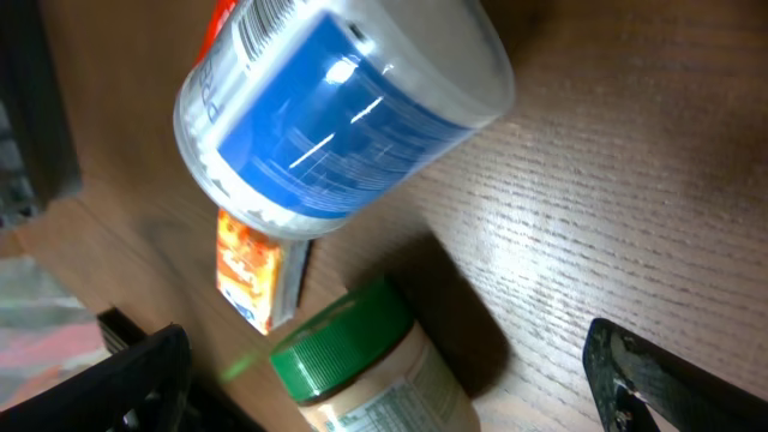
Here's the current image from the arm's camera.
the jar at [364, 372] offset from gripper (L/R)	left by 7 mm
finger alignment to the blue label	left by 14 mm / up by 57 mm
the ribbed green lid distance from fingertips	64 mm
